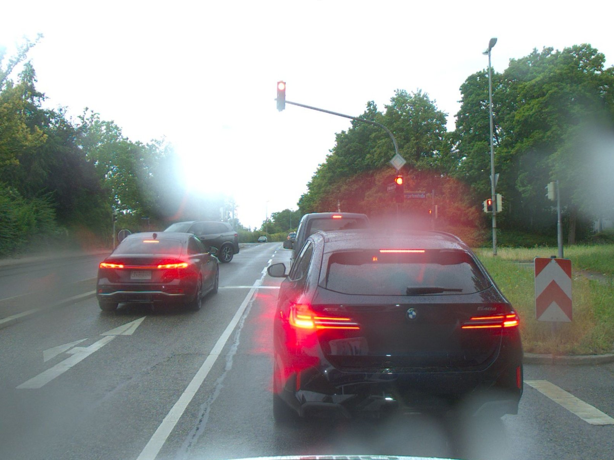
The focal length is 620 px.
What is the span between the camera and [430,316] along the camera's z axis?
4.16 metres

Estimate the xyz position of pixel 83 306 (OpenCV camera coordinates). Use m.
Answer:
(-3.83, 1.25, 10.73)

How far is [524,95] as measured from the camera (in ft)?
149

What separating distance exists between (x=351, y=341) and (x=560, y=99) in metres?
44.0

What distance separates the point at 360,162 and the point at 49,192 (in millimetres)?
33528

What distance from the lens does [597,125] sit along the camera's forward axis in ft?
61.1

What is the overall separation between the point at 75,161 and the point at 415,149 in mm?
30894

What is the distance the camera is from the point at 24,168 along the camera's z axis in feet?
119

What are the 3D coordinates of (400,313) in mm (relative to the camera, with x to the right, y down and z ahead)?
(630, 535, 4171)

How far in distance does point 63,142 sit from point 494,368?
3812 cm

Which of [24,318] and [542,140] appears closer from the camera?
[24,318]

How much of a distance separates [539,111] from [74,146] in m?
32.5

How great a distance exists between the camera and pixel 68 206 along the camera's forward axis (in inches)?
1576

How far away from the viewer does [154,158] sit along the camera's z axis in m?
79.3

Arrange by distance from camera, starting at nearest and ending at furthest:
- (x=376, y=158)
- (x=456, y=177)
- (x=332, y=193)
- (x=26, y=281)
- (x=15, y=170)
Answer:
(x=26, y=281) → (x=15, y=170) → (x=456, y=177) → (x=376, y=158) → (x=332, y=193)

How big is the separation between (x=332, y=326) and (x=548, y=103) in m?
47.7

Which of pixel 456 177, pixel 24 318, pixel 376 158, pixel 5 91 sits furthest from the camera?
pixel 376 158

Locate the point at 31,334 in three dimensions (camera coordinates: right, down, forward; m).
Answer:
(-4.11, 1.48, 9.31)

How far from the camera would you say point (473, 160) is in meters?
48.5

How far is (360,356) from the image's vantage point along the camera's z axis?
4.14m

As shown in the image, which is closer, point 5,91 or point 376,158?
point 5,91

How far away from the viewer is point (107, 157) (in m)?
69.2

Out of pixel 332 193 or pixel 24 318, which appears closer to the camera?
pixel 24 318
